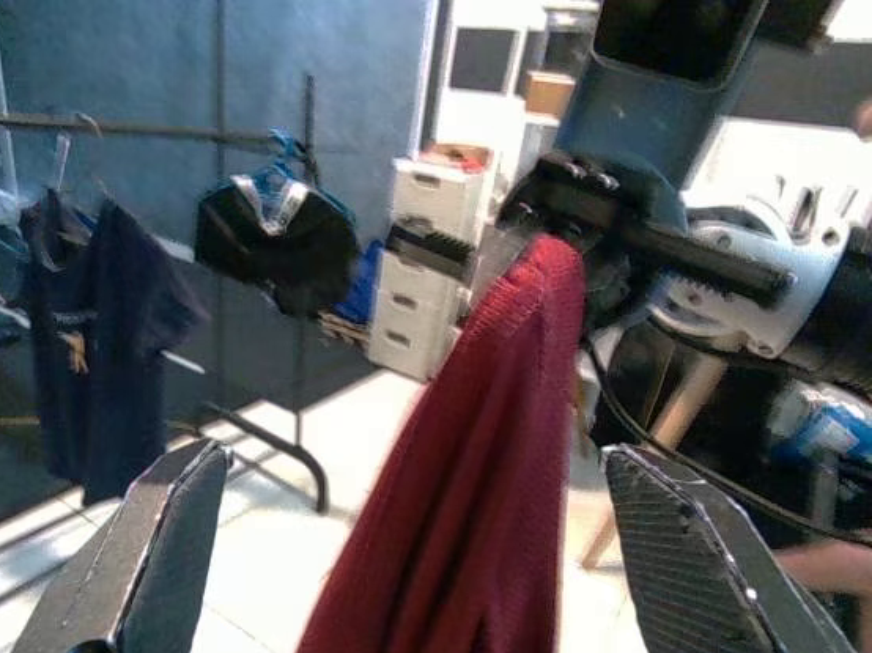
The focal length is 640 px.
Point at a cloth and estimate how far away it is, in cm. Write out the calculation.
Position in the image: (107, 302)
Edges: (33, 351), (188, 331)
Span in pixels = √((188 - 33)² + (351 - 331)²) = 156 px
Actual span ≈ 24.2 cm
Distance from the camera = focal length · actual span / span in pixels = 640 · 24.2 / 156 = 99.3 cm
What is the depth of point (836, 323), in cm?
25.0
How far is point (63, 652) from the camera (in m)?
0.065
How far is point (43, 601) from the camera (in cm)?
7.4
